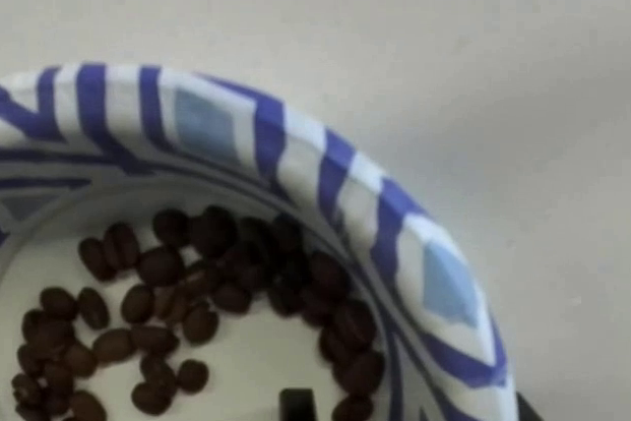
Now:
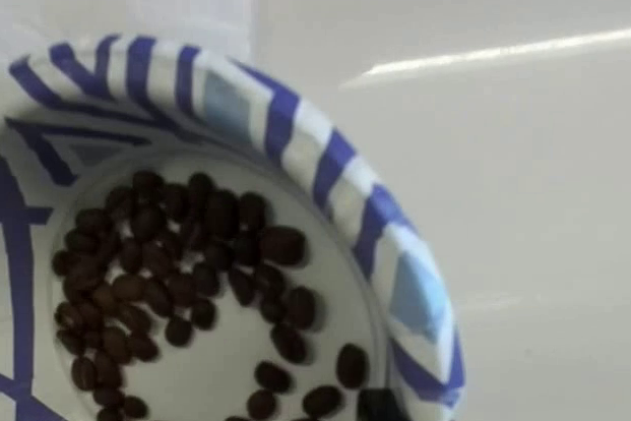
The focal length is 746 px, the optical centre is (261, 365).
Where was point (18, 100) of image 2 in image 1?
moved
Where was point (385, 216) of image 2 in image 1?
moved
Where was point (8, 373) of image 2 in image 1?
moved
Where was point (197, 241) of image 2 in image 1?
moved
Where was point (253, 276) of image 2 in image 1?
moved
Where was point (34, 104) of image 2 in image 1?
moved
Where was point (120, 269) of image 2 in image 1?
moved
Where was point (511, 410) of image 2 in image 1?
out of view
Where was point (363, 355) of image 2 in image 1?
moved
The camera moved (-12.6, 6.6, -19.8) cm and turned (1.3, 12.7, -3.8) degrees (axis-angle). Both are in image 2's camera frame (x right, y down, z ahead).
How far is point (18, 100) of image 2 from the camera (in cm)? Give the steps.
Match in image 1: it moved, so can't triangulate
Depth: about 15.4 cm
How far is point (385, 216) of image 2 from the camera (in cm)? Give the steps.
Match in image 1: it moved, so can't triangulate
Depth: about 13.1 cm
